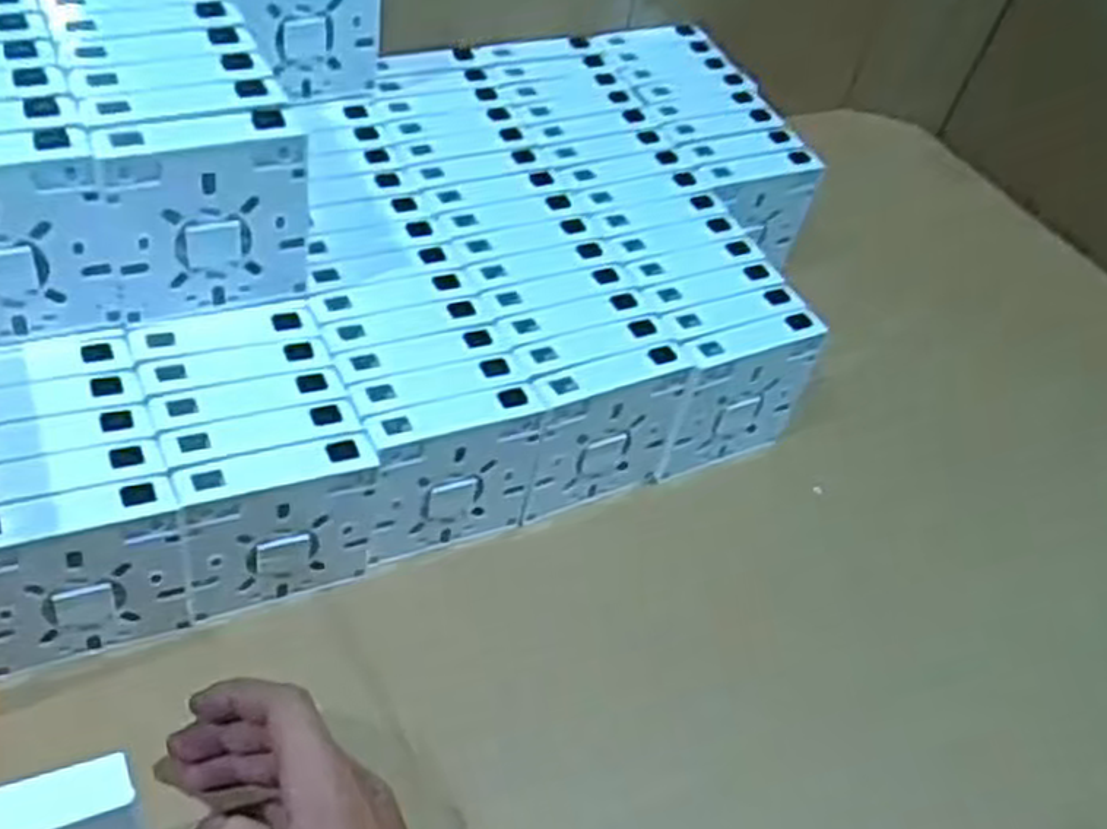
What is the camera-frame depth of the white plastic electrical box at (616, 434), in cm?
55.0
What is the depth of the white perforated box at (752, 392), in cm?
58.0
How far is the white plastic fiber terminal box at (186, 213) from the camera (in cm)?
47.3
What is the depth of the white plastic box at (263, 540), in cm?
48.1
